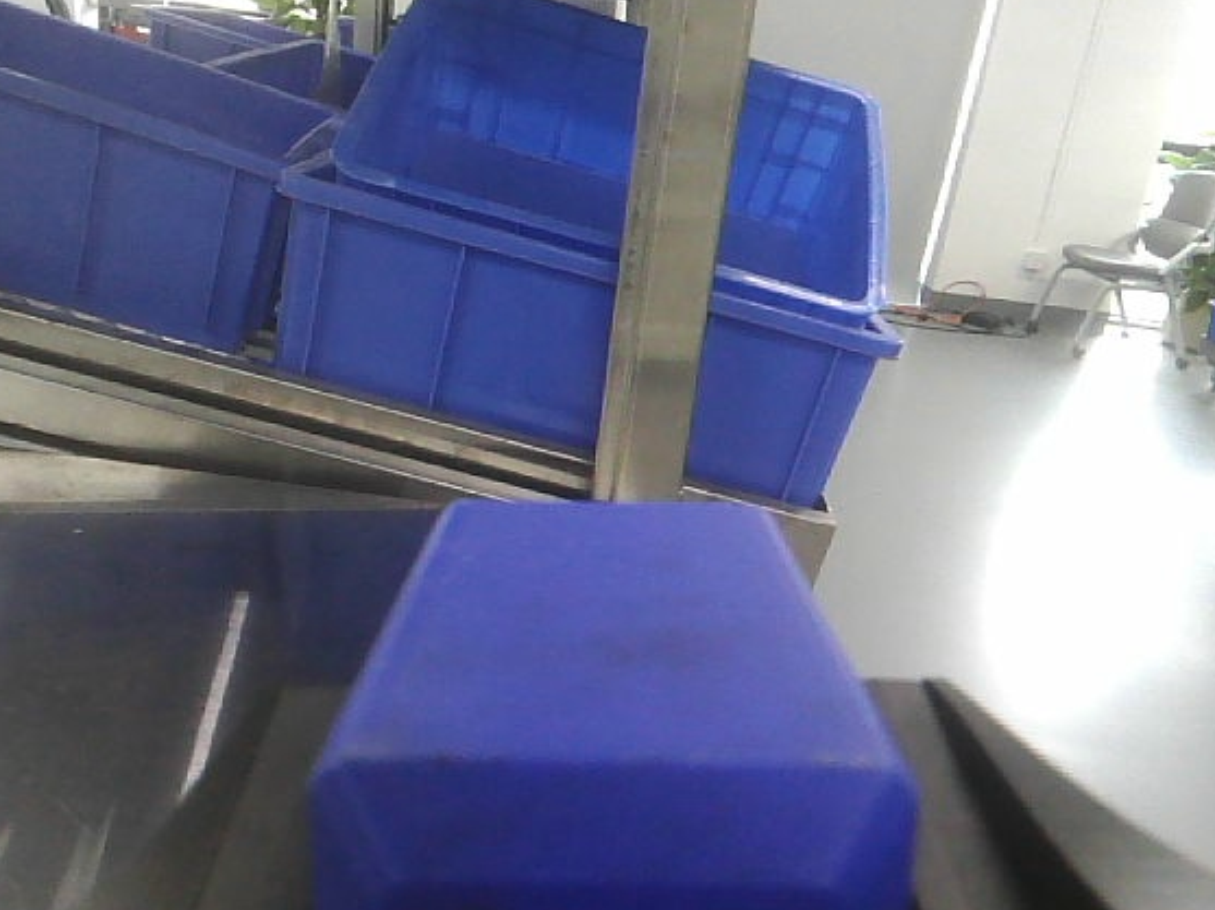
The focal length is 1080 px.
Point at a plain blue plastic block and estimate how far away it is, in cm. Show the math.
Location: (614, 793)
Endpoints: (321, 761), (901, 761)
Apparent span = 901 - 321 = 580 px
Physical span ≈ 3.9 cm
Depth = focal length · physical span / apparent span = 1080 · 3.9 / 580 = 7.3 cm
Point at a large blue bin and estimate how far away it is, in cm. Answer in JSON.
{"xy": [494, 110], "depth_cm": 106.4}
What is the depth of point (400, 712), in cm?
7.7
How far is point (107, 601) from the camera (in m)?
0.605
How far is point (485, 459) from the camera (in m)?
0.829
